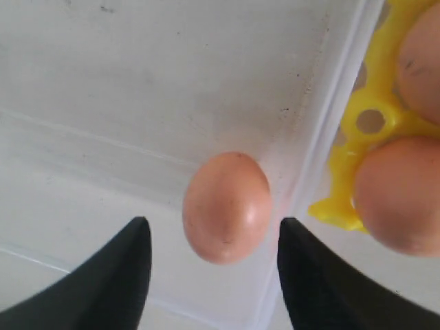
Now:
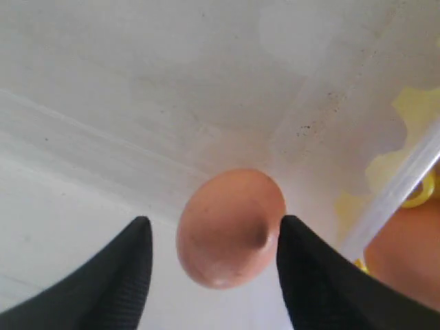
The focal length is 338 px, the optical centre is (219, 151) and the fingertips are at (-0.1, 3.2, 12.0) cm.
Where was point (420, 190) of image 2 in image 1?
[382, 121]
